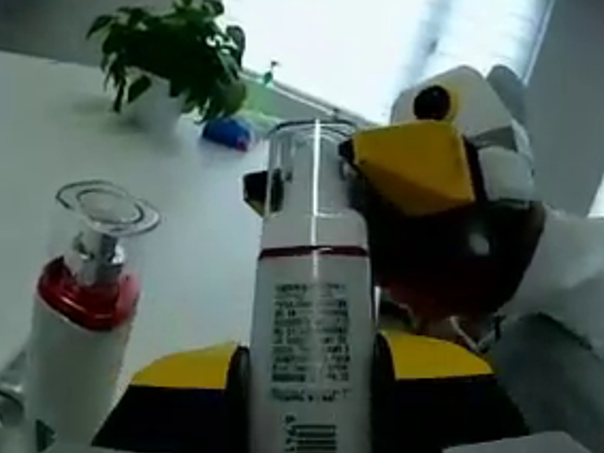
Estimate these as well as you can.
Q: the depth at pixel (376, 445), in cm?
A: Depth: 9.3 cm.
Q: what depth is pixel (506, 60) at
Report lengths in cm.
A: Its depth is about 219.3 cm.
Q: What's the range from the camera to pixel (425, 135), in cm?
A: 12.5 cm or so.
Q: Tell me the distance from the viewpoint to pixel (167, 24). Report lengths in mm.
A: Approximately 878 mm.
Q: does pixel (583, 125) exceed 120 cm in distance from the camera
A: Yes
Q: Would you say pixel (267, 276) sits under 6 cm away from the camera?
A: No
